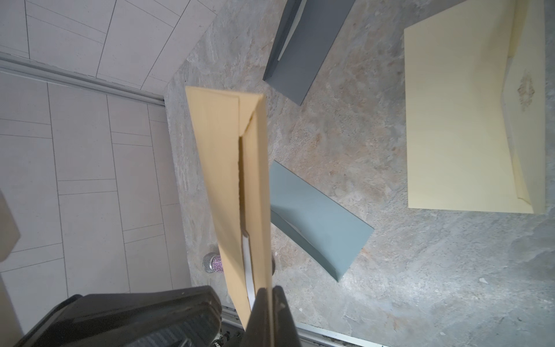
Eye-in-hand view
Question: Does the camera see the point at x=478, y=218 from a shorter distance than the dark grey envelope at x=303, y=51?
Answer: Yes

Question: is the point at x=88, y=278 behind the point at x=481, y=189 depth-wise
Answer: Yes

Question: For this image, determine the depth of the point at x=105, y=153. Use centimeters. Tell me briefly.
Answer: Roughly 62.2 centimeters.

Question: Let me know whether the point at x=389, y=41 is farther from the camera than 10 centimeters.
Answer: Yes

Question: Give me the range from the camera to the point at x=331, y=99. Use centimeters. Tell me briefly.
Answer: It's 32.7 centimeters away.

